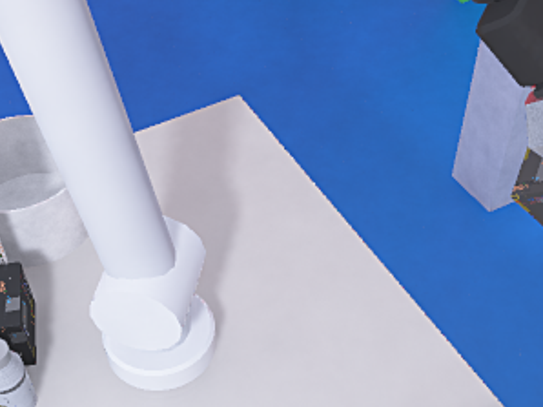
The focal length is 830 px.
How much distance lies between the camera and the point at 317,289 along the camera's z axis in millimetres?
948

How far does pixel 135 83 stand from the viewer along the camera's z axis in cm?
249.9

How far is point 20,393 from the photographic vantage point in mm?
804

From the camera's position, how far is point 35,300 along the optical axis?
0.940 meters

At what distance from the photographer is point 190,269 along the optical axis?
80.4 centimetres

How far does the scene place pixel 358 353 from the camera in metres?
0.884

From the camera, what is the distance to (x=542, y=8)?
20.18 inches

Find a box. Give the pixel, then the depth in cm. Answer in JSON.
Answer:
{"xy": [15, 313], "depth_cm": 83.5}
